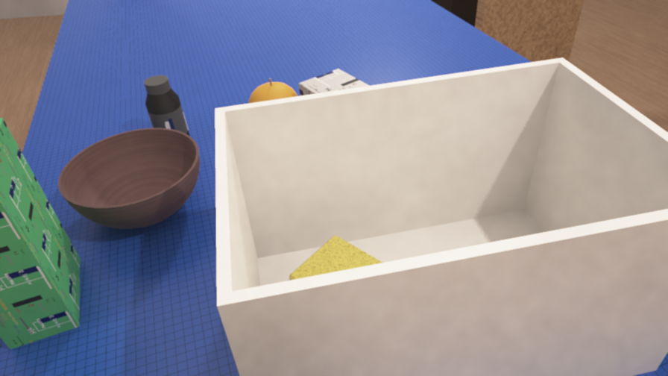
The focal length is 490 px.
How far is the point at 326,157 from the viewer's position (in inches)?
17.00

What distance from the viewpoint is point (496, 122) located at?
44.5cm

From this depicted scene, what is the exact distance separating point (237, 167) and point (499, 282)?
24.0 centimetres

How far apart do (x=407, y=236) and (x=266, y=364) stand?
260mm

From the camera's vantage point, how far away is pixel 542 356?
12.91 inches

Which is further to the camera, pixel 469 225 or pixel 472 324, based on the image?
pixel 469 225

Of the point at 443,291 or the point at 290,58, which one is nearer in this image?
the point at 443,291

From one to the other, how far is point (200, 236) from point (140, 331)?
12.1 centimetres

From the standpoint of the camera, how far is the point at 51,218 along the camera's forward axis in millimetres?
454

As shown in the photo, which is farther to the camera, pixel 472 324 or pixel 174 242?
pixel 174 242

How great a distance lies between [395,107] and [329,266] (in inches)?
5.67

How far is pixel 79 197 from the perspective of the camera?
53.5cm

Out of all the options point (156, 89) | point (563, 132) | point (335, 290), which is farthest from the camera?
point (156, 89)

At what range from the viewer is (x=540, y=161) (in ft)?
1.55

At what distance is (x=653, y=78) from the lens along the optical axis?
216.8 centimetres

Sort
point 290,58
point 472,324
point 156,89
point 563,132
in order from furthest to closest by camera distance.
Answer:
point 290,58, point 156,89, point 563,132, point 472,324

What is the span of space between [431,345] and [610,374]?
169 mm

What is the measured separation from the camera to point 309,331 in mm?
262

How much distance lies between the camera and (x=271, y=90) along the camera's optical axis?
0.64m

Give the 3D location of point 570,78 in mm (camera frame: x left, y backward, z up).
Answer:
(-197, -408, 91)

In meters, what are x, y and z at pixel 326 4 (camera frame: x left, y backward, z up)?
(0.016, -1.093, 0.410)

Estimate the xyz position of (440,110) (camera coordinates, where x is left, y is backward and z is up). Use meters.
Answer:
(-0.092, -0.425, 0.067)

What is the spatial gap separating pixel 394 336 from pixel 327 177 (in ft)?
0.64
